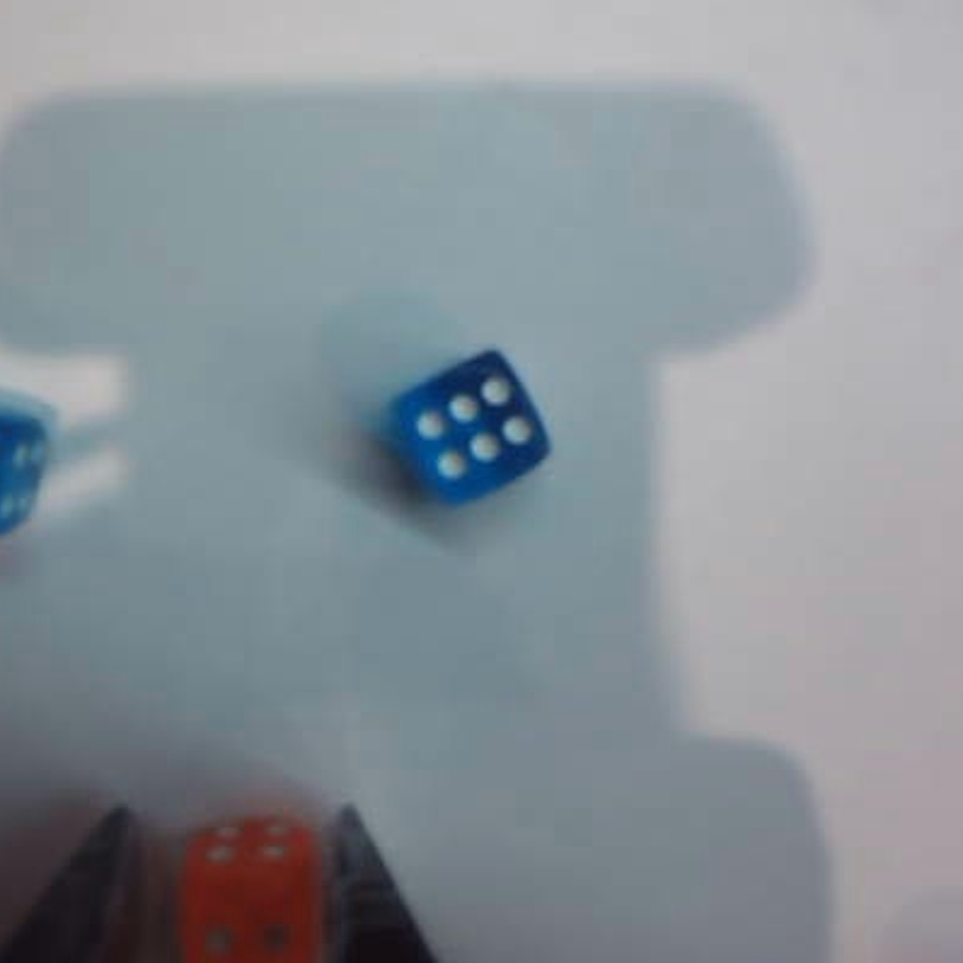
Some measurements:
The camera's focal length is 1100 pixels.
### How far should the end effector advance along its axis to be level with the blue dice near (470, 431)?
2.1 centimetres

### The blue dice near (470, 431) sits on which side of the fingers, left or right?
Right

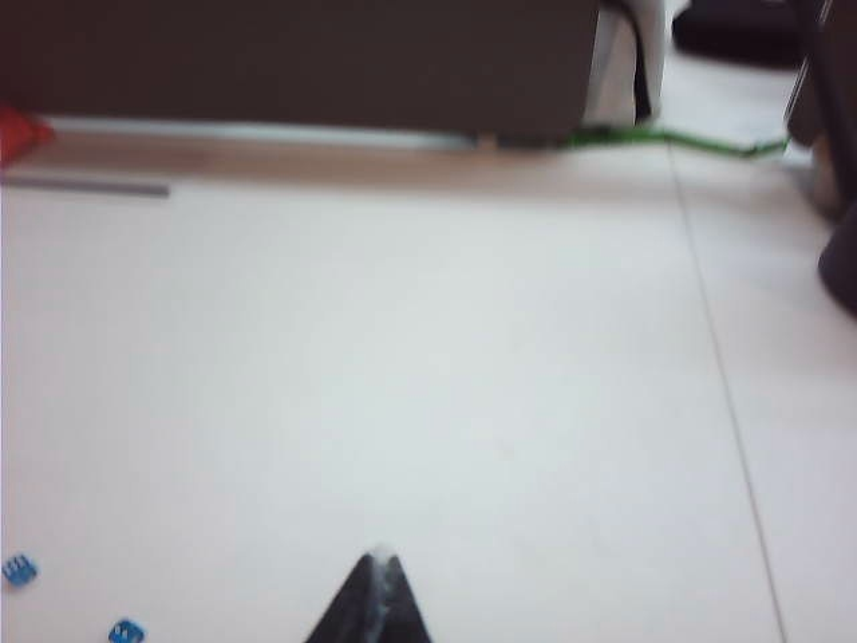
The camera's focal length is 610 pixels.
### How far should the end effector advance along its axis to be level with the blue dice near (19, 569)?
14.2 centimetres

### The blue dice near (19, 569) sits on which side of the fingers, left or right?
Left

